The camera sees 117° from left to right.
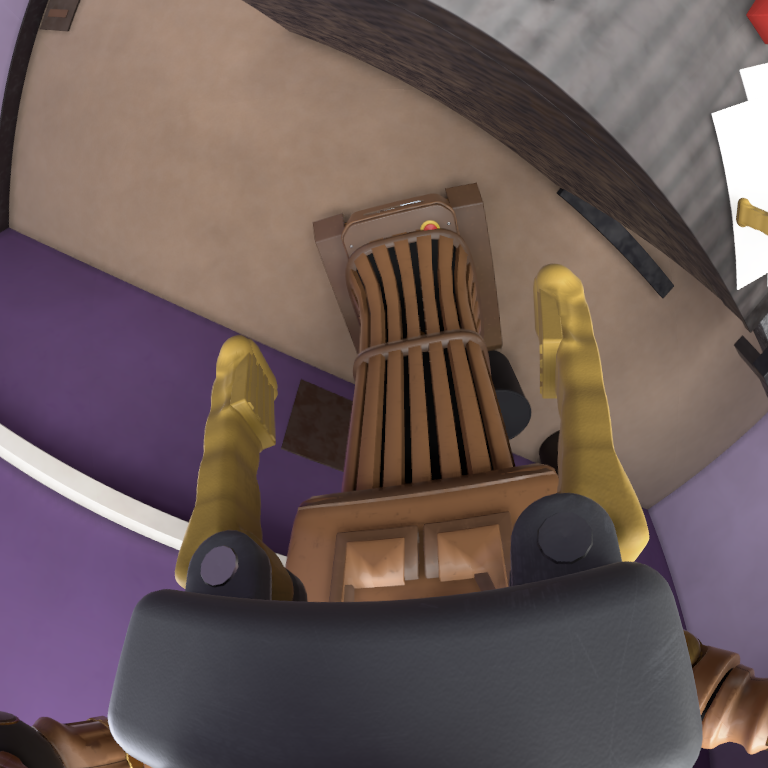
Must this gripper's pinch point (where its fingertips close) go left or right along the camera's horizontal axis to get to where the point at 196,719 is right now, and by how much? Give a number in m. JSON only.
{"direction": "left", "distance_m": 0.028}

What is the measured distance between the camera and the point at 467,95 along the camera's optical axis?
493mm

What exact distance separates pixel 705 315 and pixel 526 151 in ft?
3.78

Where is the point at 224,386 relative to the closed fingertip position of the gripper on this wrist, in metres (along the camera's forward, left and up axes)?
(-0.017, 0.056, -0.021)

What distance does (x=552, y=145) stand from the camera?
451 mm

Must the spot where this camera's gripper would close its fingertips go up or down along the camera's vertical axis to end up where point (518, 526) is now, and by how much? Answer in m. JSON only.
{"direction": "down", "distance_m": 0.043}

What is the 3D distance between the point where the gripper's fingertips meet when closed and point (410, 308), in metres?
0.65

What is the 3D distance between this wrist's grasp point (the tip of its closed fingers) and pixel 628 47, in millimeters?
334

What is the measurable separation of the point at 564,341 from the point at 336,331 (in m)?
1.24

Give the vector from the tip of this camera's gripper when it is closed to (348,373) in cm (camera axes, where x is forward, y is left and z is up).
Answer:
(129.0, 13.9, 2.0)

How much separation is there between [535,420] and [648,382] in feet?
1.88

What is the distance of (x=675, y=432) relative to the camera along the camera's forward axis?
64.05 inches

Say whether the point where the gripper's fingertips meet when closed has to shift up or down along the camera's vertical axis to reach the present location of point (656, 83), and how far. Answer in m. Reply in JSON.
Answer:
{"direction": "up", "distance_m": 0.243}

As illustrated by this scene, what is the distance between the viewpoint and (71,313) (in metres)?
0.93

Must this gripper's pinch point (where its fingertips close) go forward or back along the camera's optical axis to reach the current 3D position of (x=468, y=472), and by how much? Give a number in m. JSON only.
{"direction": "forward", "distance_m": 0.315}

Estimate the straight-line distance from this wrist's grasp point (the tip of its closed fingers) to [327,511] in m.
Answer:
0.35

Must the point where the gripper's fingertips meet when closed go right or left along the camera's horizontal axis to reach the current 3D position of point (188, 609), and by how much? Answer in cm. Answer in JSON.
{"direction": "left", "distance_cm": 3.4}

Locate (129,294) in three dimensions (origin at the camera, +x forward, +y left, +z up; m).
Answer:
(1.127, 0.930, 0.327)

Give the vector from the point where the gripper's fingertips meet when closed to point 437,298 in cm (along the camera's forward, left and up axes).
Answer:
(66.9, -11.4, 16.8)

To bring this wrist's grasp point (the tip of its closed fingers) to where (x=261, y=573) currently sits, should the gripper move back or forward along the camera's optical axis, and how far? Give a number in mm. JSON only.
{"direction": "back", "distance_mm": 71}
